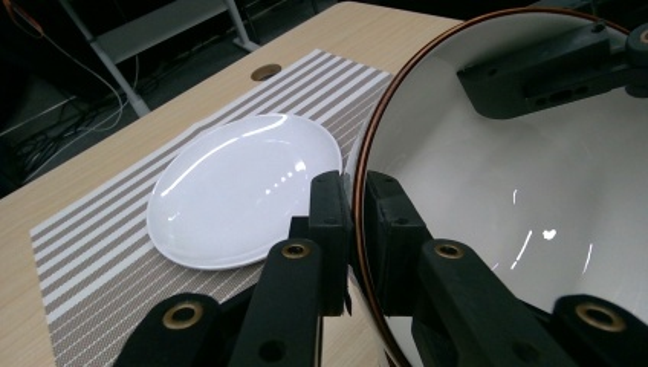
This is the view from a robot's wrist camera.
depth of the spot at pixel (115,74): 1718 mm.
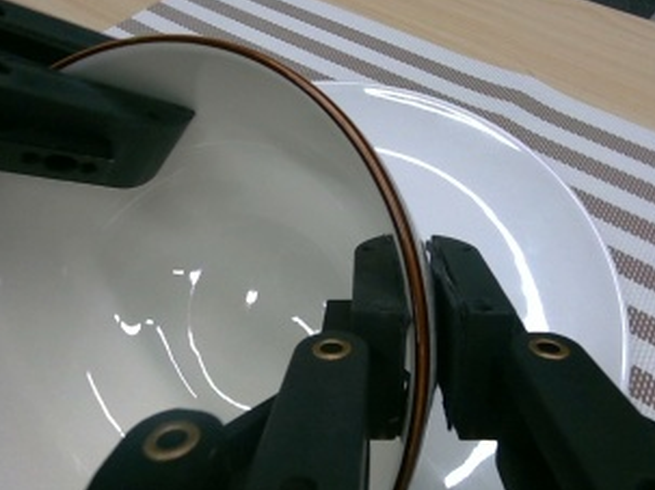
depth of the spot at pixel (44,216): 119 mm.
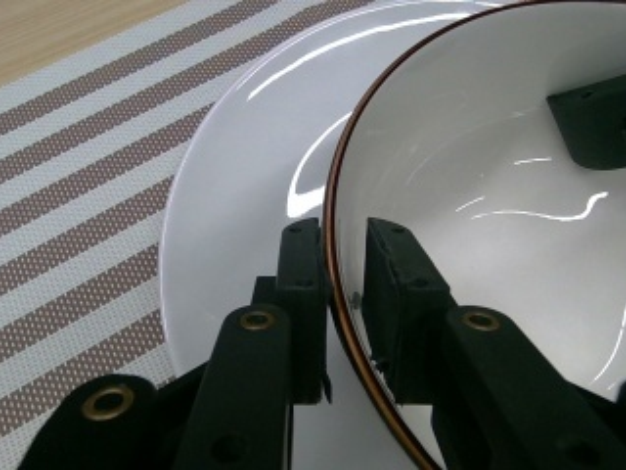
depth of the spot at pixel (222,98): 155 mm.
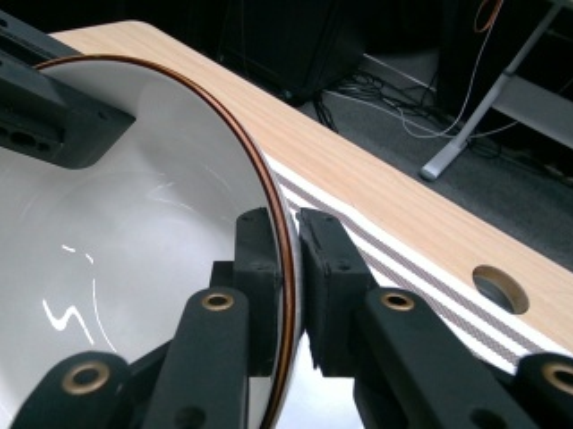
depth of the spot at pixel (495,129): 1886 mm.
